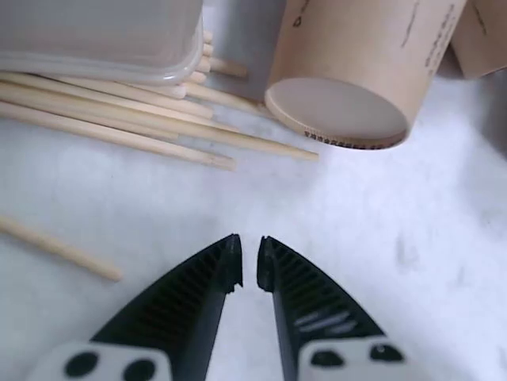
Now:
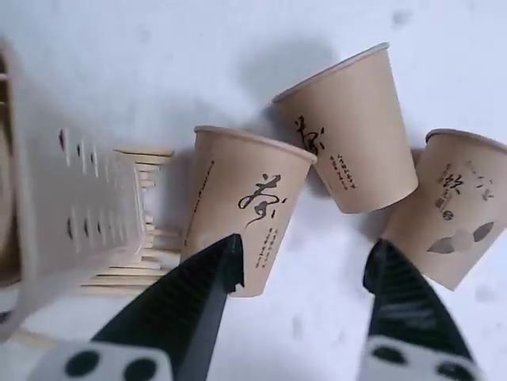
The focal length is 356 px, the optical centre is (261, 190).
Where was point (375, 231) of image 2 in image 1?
[498, 134]
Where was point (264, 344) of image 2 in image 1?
[355, 271]
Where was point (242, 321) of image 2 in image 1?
[325, 229]
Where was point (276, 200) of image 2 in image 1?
out of view
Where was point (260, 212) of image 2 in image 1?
out of view
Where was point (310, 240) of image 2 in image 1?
[422, 129]
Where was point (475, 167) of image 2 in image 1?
out of view
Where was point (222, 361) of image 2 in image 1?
hidden
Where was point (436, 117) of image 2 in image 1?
out of view
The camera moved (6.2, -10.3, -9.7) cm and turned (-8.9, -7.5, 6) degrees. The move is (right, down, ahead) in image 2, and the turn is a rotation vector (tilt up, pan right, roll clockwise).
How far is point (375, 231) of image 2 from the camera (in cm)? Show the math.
In image 1: (498, 134)
Lens distortion: small
With the camera's turn undone = (498, 134) rotated by (8.9, 7.5, -6) degrees = (574, 34)
Disparity in x = 574 - 375 = 199 px
Pixels from centre = 574 - 261 = 313 px
Depth = (focal length * move right - pixels from centre * move ahead) / disparity = (356 * 6.2 - 313 * (-9.7)) / 199 = (2207.2 - (-3036.1)) / 199 = 5243.3 / 199 = 26.3 cm
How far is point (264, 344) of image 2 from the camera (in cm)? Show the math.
In image 1: (355, 271)
Lens distortion: small
With the camera's turn undone = (355, 271) rotated by (8.9, 7.5, -6) degrees = (410, 204)
Disparity in x = 410 - 264 = 146 px
Pixels from centre = 410 - 261 = 149 px
Depth = (focal length * move right - pixels from centre * move ahead) / disparity = (356 * 6.2 - 149 * (-9.7)) / 146 = (2207.2 - (-1445.3)) / 146 = 3652.5 / 146 = 25.0 cm
